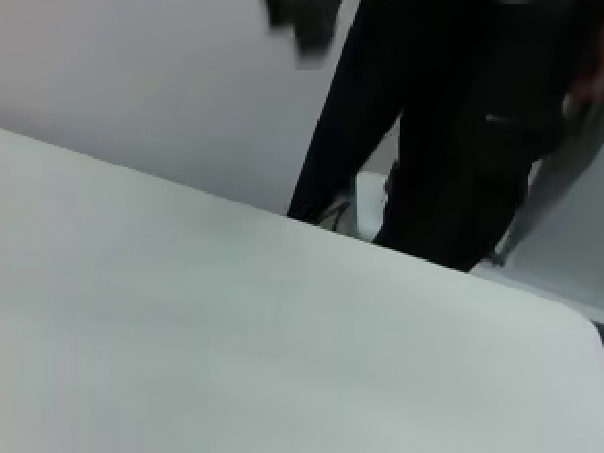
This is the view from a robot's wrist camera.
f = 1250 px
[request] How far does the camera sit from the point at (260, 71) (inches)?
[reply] 31.0 in.
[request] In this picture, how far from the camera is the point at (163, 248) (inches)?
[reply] 27.4 in.
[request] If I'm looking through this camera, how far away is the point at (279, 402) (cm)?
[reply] 58.8 cm.
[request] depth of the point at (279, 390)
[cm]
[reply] 59.7 cm.
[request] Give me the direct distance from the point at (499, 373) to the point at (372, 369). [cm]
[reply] 8.0 cm.
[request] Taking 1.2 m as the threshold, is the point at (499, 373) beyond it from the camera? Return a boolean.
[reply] False
